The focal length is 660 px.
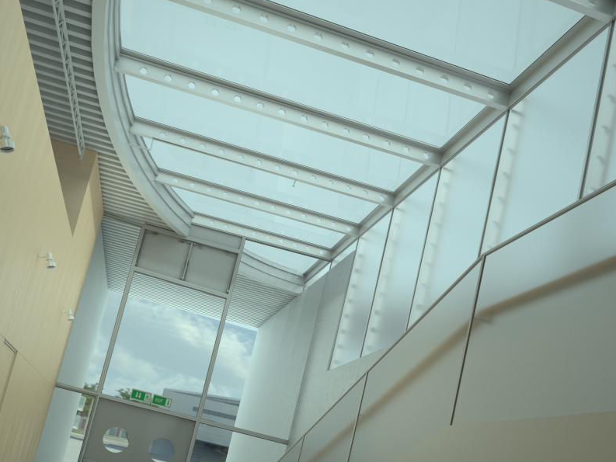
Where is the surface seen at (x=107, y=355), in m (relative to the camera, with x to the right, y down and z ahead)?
(-3.91, 2.36, 12.66)

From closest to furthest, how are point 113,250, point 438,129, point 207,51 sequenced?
point 207,51
point 438,129
point 113,250

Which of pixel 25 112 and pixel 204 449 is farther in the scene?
pixel 204 449

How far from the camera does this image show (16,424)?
8.96 metres

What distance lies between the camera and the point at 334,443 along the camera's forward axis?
5.24 m

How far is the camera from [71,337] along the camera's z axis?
41.4 ft

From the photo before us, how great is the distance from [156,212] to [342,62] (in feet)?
18.3

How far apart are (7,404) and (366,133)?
5955 millimetres

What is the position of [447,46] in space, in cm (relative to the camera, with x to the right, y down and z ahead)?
(149, -189, 790)

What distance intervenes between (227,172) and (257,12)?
14.5ft

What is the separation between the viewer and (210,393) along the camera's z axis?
13.0 meters

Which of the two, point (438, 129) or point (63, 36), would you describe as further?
point (438, 129)

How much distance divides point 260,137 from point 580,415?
8.52 meters

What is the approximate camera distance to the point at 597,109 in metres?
6.43

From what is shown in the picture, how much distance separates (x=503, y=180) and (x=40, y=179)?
4.99 metres

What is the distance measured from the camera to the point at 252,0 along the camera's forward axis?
7.76 meters

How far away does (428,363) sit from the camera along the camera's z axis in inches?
159

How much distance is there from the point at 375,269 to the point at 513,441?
8513 mm

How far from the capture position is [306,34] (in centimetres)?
788

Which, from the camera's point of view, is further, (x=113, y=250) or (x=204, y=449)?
(x=113, y=250)

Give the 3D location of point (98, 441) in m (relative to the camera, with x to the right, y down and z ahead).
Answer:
(-4.06, 3.96, 12.15)

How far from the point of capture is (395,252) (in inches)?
418

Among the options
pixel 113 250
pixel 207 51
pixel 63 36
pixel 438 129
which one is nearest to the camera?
pixel 63 36
